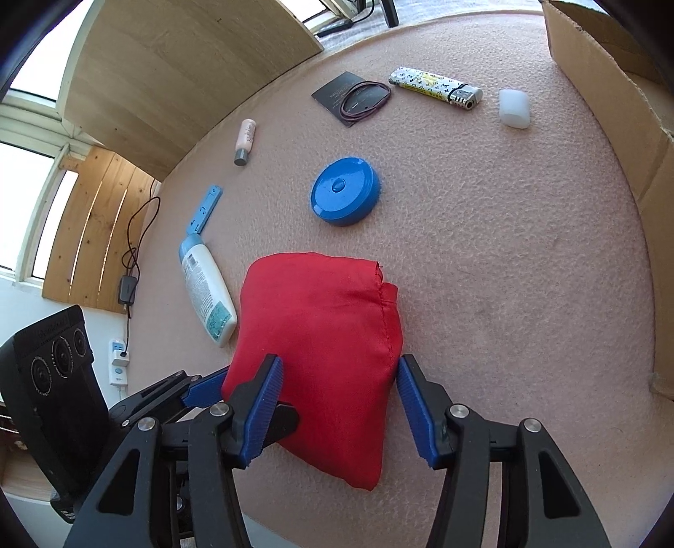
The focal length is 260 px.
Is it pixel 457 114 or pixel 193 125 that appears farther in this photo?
pixel 193 125

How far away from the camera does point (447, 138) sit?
0.14 m

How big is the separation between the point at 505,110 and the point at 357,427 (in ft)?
0.65

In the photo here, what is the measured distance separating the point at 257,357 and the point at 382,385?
65mm

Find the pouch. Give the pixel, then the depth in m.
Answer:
[320, 337], 0.123 m

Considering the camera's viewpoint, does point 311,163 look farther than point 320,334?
Yes

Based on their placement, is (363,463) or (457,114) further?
(457,114)

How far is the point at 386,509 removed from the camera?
0.381ft

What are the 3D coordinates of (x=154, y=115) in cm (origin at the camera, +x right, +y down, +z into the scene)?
(-36.6, -35.7, 33.0)

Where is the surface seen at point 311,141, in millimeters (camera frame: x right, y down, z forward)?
(-24, -137, 206)

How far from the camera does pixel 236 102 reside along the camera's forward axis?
0.34m

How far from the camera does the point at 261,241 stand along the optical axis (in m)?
0.22

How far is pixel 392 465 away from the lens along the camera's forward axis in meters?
0.12

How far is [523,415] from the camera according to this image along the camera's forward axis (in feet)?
0.30

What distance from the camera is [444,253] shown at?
130mm

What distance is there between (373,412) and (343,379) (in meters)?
0.02

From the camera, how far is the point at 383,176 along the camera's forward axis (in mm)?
158

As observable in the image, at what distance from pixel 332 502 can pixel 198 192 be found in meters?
0.41
